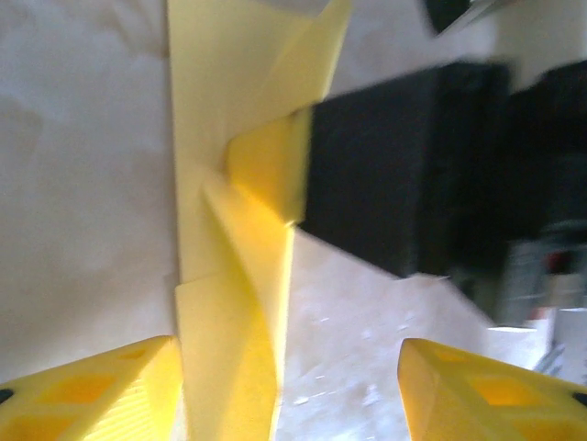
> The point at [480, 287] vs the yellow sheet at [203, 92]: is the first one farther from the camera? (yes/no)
no
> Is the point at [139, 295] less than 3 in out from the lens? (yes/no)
no
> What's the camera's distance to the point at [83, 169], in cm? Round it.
10 cm
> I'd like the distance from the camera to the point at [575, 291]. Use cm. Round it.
9 cm
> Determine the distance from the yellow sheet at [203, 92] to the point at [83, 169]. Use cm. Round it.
5 cm
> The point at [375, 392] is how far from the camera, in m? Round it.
0.22 m
